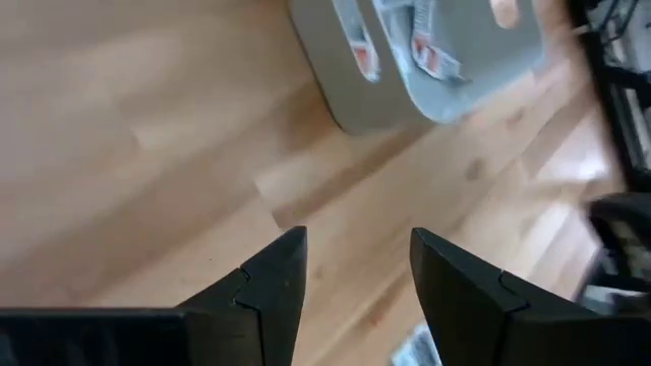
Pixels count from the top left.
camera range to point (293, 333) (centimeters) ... 8.5
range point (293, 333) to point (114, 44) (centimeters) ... 18.3
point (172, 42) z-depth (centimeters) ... 19.4
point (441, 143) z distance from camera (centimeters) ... 31.9
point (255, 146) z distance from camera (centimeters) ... 21.7
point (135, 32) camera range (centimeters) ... 18.3
